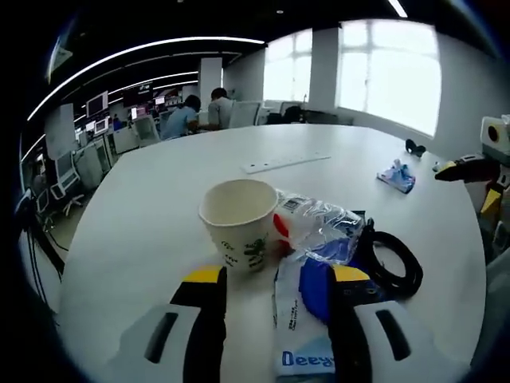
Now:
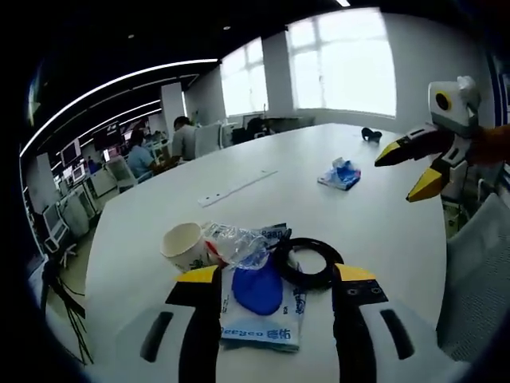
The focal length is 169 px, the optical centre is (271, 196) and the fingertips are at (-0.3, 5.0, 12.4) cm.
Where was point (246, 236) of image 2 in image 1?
[337, 217]
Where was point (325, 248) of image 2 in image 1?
[405, 250]
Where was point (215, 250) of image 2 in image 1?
[284, 229]
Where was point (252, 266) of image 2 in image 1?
[335, 258]
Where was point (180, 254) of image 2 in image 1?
[237, 226]
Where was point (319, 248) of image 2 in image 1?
[400, 249]
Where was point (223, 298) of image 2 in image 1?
[289, 306]
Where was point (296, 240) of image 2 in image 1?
[379, 234]
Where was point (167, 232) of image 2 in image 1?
[211, 189]
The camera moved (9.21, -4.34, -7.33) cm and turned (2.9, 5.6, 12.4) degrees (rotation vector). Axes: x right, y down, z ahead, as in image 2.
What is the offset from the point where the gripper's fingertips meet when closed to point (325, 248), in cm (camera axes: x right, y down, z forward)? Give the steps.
Match in image 1: (405, 250)
Lens distortion: too large to triangulate
Depth by eye ≈ 27.0 cm
Right of the camera ≈ 9.2 cm
Down from the camera ≈ 8.8 cm
From the fingertips = (right, down, depth) - fingertips = (9.2, 8.8, 27.0) - (-0.3, 5.0, 12.4) = (9.5, 3.8, 14.6) cm
Between the fingers? no
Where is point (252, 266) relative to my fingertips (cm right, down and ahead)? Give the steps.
Match in image 1: (335, 258)
Lens distortion: too large to triangulate
Depth by eye ≈ 22.6 cm
Right of the camera ≈ -2.8 cm
Down from the camera ≈ 9.9 cm
From the fingertips = (right, down, depth) - fingertips = (-2.8, 9.9, 22.6) - (-0.3, 5.0, 12.4) = (-2.5, 4.9, 10.2) cm
Between the fingers? no
